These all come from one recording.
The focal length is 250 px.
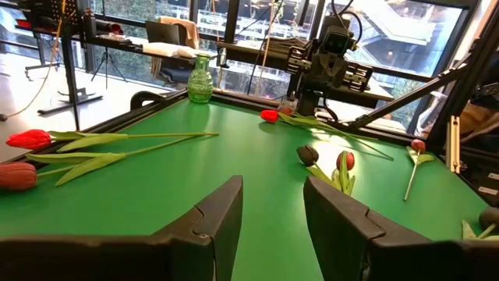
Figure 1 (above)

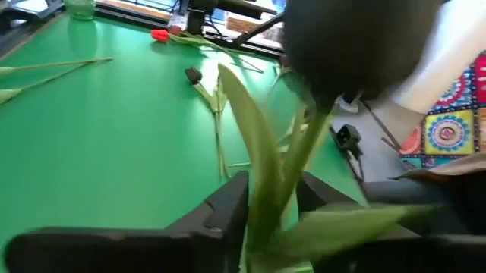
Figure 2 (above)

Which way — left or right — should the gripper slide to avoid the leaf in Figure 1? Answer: Right
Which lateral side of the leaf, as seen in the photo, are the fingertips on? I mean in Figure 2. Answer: Left
